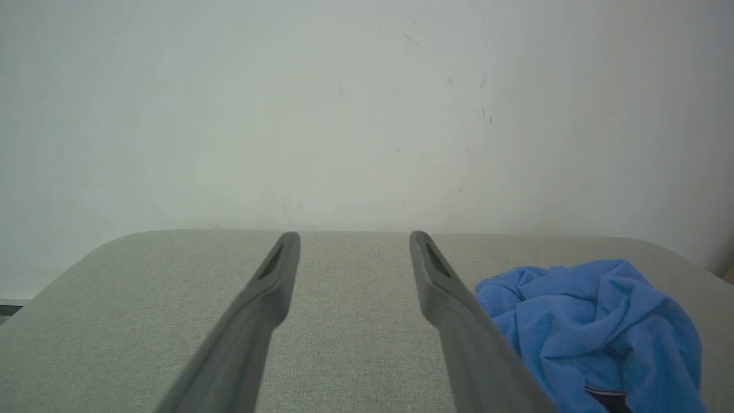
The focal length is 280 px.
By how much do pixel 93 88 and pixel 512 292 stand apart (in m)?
0.737

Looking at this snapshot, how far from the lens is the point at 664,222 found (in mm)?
723

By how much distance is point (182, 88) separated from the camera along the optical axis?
0.507 meters

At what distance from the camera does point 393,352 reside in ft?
0.899

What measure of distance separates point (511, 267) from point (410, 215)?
26.7 centimetres

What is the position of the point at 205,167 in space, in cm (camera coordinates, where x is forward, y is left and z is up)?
(57.4, 32.0, 6.5)

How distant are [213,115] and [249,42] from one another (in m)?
0.149

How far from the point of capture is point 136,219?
61.4cm

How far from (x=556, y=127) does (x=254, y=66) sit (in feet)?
1.994

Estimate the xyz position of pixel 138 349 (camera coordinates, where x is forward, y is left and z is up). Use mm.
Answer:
(266, 216, -144)

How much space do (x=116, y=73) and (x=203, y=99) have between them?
0.152 m

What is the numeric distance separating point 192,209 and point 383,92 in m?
0.470

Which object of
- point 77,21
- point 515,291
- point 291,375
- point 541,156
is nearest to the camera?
point 291,375

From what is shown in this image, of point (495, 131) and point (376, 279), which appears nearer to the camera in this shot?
point (376, 279)

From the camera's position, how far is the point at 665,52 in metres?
0.535

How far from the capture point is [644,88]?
0.564 metres

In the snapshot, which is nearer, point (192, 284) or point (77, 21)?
point (192, 284)

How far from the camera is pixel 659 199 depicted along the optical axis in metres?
0.690

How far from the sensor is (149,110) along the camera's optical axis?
519mm

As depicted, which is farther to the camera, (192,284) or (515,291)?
(192,284)

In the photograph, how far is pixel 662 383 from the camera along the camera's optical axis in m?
0.180

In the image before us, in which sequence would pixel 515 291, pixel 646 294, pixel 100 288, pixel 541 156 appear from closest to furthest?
pixel 646 294
pixel 515 291
pixel 100 288
pixel 541 156

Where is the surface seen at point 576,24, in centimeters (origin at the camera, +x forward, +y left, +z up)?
(50.4, -39.1, 32.3)
